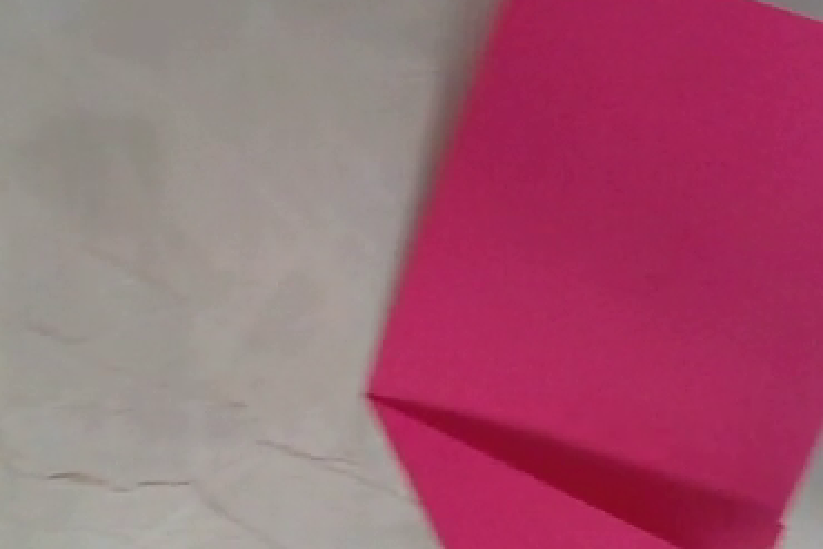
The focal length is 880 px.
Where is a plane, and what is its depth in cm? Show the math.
Pixel: (668, 247)
Edges: (395, 293), (811, 455)
Span in the image = √((811 - 395)² + (455 - 293)²) = 446 px
Actual span ≈ 9.4 cm
Depth = focal length · actual span / span in the image = 880 · 9.4 / 446 = 18.5 cm
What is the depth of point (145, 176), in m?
0.164
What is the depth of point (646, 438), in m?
0.181
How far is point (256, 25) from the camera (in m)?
0.166
